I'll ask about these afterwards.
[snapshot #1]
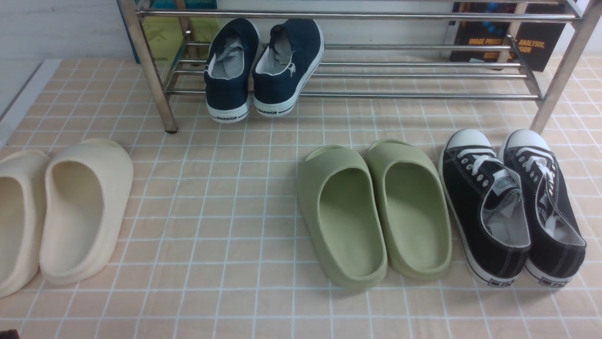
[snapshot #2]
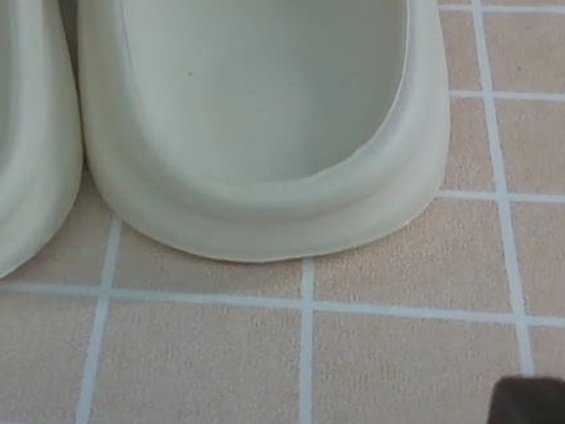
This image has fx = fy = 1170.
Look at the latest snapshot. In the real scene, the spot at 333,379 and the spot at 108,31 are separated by 0.102 metres, point to point.
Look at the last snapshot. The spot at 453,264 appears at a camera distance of 0.293 metres.
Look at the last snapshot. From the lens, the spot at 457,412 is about 0.263 metres away.
